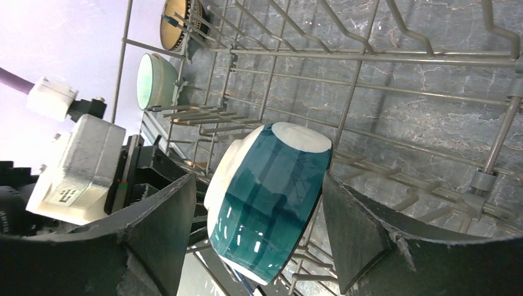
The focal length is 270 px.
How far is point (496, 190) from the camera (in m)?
0.187
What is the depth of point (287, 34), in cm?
34.4
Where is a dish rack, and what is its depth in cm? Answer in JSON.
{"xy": [345, 68], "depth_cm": 28.1}
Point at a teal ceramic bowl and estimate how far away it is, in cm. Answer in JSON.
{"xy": [262, 197], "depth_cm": 13.9}
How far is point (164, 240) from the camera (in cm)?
9.9
